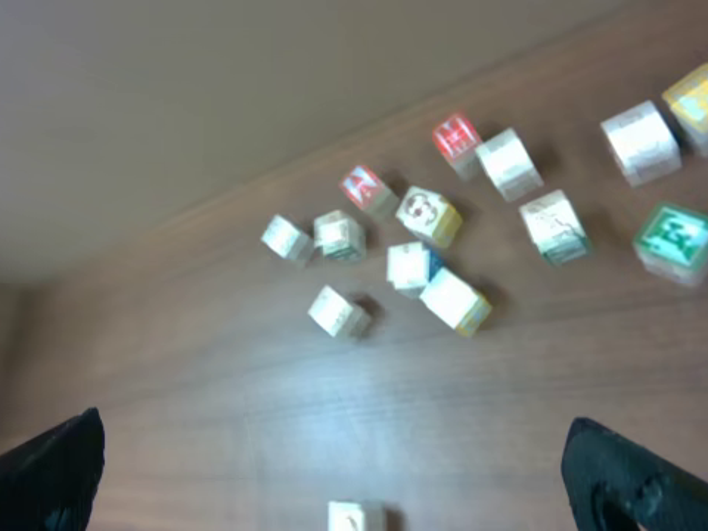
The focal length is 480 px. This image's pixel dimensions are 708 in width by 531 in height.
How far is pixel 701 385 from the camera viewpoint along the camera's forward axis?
27.4 cm

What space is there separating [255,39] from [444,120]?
179 mm

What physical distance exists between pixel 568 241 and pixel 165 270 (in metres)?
0.493

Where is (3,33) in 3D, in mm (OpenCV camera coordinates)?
(-289, -192, 378)

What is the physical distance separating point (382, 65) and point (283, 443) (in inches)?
13.68

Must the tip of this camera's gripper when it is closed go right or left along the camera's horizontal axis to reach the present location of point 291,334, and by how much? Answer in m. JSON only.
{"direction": "left", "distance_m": 0.056}

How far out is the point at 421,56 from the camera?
1.377 feet

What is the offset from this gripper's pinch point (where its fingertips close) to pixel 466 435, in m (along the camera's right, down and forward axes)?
(0.083, 0.084, 0.242)

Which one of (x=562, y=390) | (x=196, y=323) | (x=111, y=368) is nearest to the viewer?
(x=562, y=390)

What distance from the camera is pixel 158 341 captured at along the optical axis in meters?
0.580

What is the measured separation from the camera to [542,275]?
0.344 m

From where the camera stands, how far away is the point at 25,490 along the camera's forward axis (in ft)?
0.228

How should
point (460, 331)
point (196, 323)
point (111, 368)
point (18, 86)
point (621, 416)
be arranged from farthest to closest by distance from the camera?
point (111, 368), point (196, 323), point (18, 86), point (460, 331), point (621, 416)

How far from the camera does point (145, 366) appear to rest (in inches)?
22.78

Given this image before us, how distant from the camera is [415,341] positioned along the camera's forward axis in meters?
0.383

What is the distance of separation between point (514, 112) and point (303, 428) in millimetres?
322

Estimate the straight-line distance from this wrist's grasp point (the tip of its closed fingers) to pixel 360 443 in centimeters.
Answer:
30.5

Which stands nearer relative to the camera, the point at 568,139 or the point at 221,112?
the point at 568,139

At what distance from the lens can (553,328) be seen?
328 millimetres

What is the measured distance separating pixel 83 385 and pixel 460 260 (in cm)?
56.0

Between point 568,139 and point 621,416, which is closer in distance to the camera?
point 621,416

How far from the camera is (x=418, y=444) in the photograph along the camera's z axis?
13.96 inches

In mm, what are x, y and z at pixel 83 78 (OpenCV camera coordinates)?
(-249, -172, 426)

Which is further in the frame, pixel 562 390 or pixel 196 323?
pixel 196 323

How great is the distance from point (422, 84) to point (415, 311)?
0.215 meters

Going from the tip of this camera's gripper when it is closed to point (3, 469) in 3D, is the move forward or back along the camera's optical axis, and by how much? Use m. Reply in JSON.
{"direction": "back", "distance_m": 0.029}

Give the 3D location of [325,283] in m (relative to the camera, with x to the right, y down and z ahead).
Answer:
(-0.028, 0.018, 0.456)
